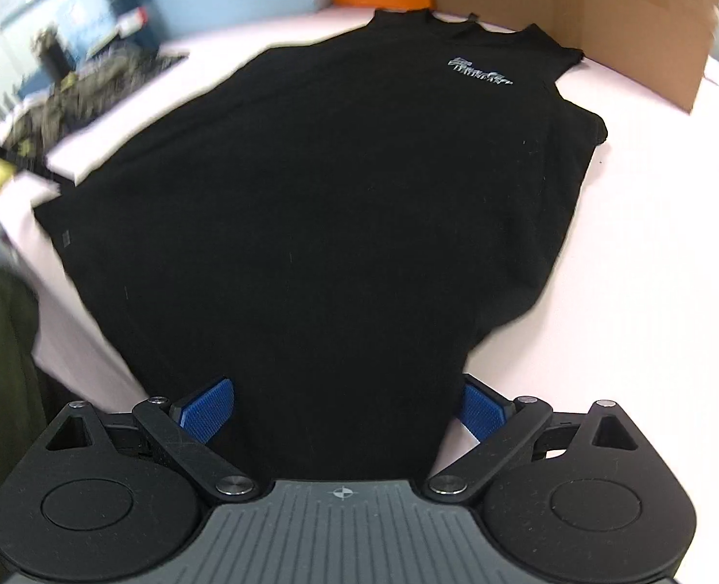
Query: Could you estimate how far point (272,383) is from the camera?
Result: ~160 mm
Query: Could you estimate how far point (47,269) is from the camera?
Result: ~235 mm
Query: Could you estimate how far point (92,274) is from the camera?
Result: ~211 mm
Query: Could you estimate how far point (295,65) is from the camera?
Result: ~322 mm
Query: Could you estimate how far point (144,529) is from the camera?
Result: ~40 mm
